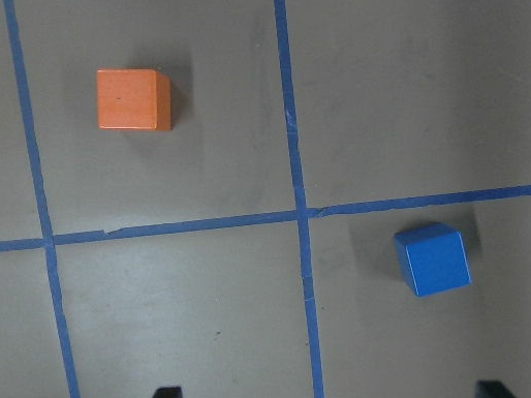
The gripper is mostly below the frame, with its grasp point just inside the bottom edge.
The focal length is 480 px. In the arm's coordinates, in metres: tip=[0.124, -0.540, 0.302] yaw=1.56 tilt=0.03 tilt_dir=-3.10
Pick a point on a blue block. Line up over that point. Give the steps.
Blue block: at (431, 251)
Going straight down, the gripper lands at: (304, 255)
Offset right in the image: about 0.108 m
Offset up in the image: about 0.008 m
Image right, in the arm's axes = (cos(yaw), sin(yaw)) = (cos(1.56), sin(1.56)) = (0.011, 1.000)
Image up, in the arm's axes = (-sin(yaw), cos(yaw)) = (-1.000, 0.011)
Move = offset right * image right + offset up * image up = 0.108 * (0.011, 1.000) + 0.008 * (-1.000, 0.011) = (-0.007, 0.108) m
Target = tip + move = (0.124, -0.540) + (-0.007, 0.108) = (0.117, -0.432) m
Length of the move = sqrt((-0.007)^2 + 0.108^2) = 0.108 m
Already lined up (within 0.02 m)? 0.108 >= 0.02, so no
